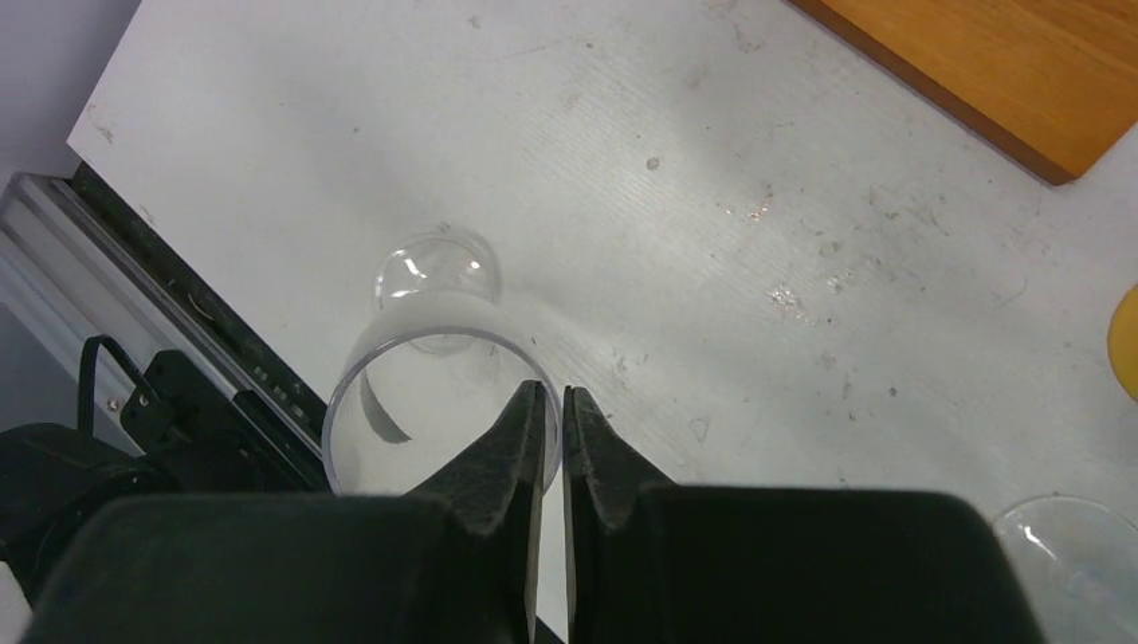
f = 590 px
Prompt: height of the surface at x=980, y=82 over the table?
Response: 0.7 in.

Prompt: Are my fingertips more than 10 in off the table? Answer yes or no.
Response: No.

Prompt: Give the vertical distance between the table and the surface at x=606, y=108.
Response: 0.0 in.

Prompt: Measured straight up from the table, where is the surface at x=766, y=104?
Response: 0.0 in.

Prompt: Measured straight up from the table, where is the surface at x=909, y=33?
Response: 0.7 in.

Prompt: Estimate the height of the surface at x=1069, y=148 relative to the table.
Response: 0.7 in.

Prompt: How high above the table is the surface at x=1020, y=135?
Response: 0.7 in.

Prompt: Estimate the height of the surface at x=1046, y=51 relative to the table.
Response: 0.8 in.

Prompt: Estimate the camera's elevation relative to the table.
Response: 12.4 in.

